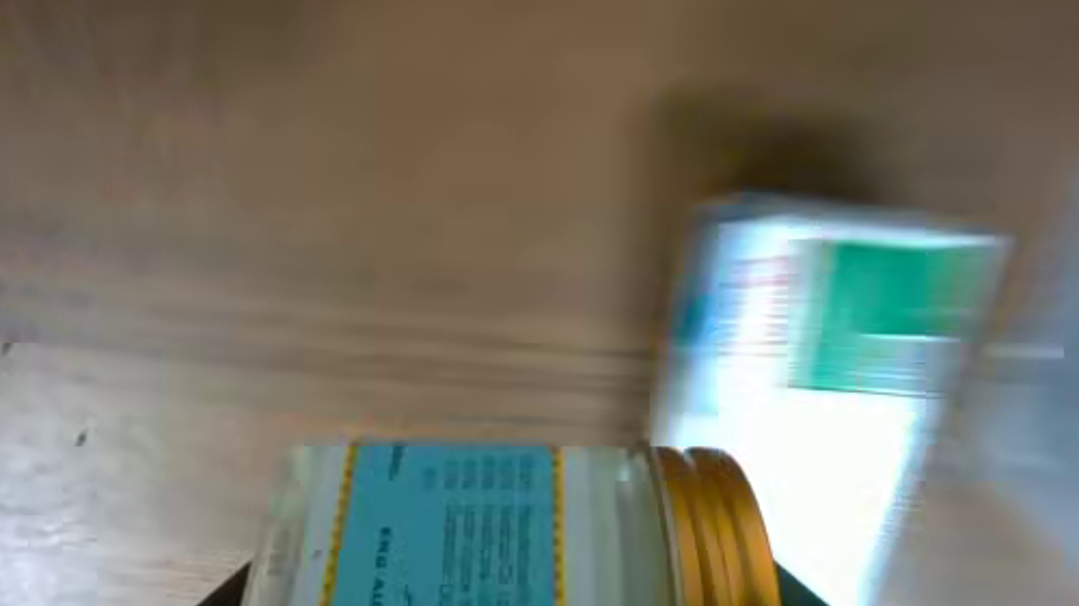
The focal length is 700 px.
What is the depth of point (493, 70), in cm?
16.1
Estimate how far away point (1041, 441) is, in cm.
19.8
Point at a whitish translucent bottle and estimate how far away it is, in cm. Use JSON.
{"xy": [534, 574], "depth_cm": 6.5}
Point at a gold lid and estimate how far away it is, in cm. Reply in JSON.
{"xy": [724, 566], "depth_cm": 6.9}
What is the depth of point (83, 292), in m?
0.17
